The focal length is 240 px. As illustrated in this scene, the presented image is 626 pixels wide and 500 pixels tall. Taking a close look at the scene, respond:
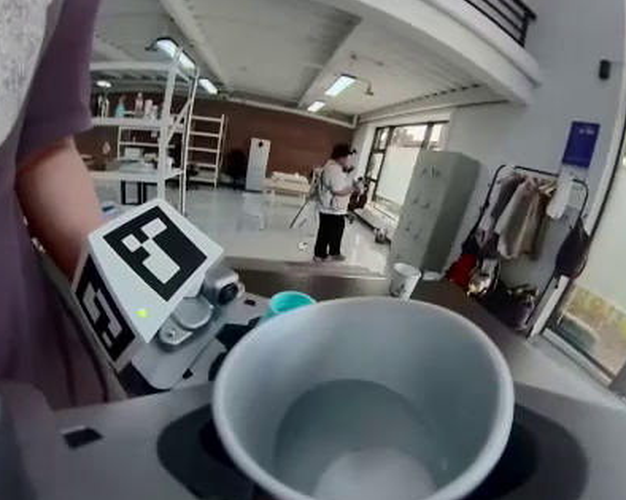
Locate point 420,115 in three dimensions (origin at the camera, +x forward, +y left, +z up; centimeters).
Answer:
(401.2, -199.8, 269.6)

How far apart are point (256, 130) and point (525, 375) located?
7393mm

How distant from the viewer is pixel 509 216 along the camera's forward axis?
1.655 meters

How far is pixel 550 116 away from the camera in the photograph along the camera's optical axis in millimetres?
1499

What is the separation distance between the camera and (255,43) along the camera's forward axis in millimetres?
3197

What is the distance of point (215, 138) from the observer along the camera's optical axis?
6579 millimetres

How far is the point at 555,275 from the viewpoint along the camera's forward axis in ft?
4.328

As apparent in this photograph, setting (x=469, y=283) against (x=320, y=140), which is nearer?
(x=469, y=283)

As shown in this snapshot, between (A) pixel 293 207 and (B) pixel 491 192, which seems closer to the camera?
(B) pixel 491 192

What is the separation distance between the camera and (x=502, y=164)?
1980mm

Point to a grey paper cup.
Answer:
[363, 407]

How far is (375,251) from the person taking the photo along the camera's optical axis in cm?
412.5

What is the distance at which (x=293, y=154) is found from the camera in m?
6.736

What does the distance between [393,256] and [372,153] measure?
11.690 feet

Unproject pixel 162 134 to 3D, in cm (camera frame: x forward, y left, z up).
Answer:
(159.2, 113.1, 83.7)

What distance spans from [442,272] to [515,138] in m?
2.012

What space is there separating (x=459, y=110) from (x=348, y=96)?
286.8 cm

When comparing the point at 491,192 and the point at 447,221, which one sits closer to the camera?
the point at 491,192
